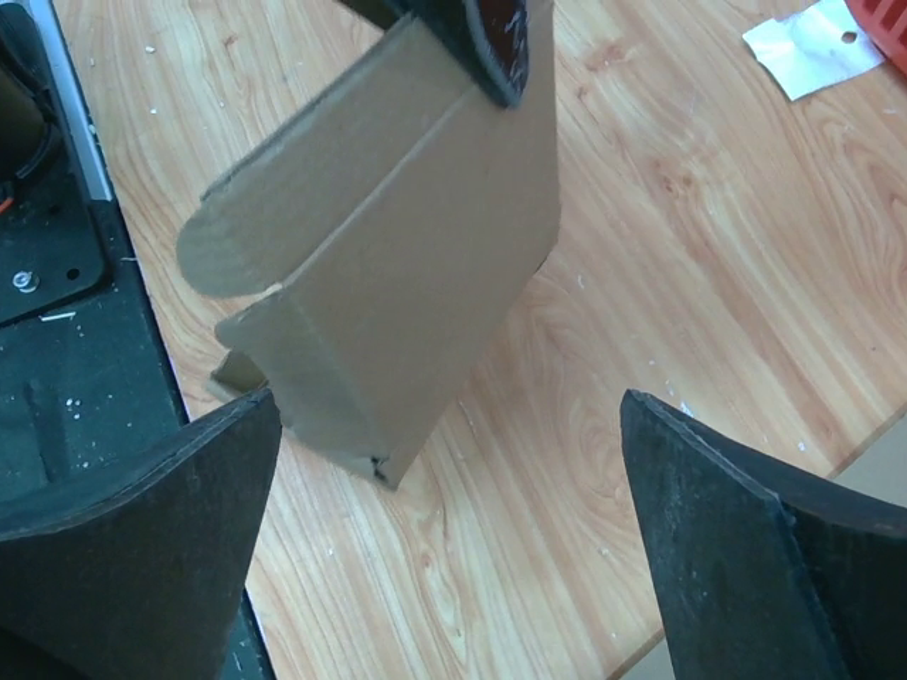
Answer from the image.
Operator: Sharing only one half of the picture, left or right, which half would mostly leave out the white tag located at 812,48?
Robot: Left
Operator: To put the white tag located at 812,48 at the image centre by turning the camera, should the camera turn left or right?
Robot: Right
